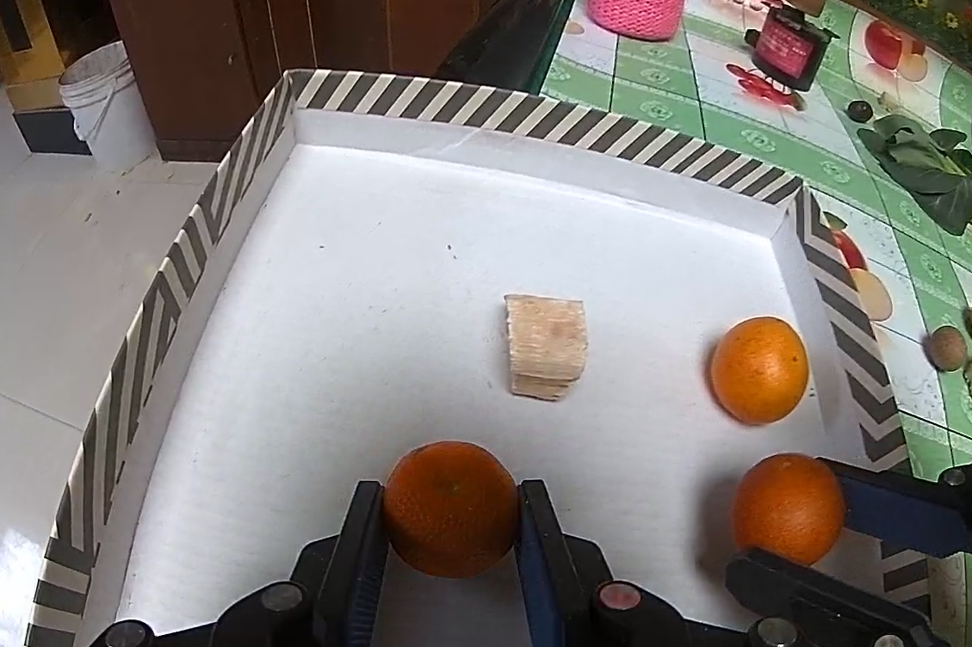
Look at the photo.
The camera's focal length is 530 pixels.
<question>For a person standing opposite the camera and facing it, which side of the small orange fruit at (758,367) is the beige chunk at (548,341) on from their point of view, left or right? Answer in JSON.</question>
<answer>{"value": "right"}</answer>
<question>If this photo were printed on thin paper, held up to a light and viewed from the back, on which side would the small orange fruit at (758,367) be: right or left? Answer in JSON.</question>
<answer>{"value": "left"}</answer>
